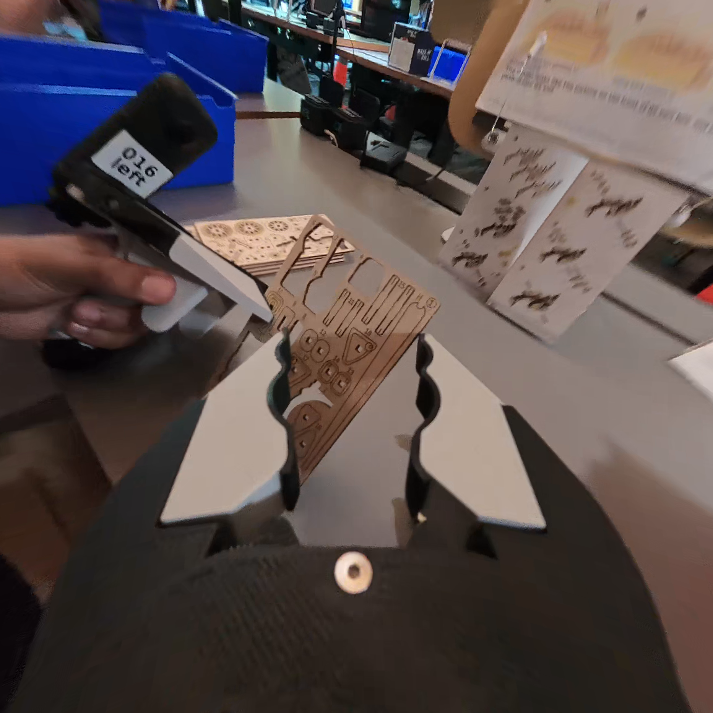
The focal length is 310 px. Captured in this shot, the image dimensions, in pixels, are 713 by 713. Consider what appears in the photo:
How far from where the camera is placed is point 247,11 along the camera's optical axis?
7.126 feet

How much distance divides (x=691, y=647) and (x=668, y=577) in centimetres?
3.7

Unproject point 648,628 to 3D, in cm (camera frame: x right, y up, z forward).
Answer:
(4.5, -4.2, 4.7)

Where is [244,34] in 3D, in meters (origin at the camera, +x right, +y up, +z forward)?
(-0.254, 0.726, 0.706)

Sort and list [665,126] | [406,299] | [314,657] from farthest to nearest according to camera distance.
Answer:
[665,126] > [406,299] > [314,657]

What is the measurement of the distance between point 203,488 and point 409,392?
0.724 ft

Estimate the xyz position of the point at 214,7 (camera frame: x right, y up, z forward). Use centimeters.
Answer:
(-129.5, 316.4, 283.8)

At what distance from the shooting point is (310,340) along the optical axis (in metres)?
0.17

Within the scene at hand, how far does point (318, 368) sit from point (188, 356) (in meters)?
0.14

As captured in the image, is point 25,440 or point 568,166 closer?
point 25,440

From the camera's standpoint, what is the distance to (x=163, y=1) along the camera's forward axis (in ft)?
2.56

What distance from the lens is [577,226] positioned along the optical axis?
0.32m

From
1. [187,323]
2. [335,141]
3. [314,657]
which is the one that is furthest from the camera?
[335,141]

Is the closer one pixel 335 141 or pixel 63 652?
pixel 63 652

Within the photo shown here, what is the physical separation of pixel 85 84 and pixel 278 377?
619 mm

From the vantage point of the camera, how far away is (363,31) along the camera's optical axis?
274.6cm

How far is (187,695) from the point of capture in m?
0.04

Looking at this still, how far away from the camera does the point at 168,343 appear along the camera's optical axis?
254 mm

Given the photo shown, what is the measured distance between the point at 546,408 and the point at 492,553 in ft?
0.91

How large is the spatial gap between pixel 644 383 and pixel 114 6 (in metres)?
1.19

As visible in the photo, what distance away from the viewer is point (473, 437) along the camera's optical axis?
0.08m

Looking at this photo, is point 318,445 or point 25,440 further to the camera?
point 25,440

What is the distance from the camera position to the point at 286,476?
71 mm
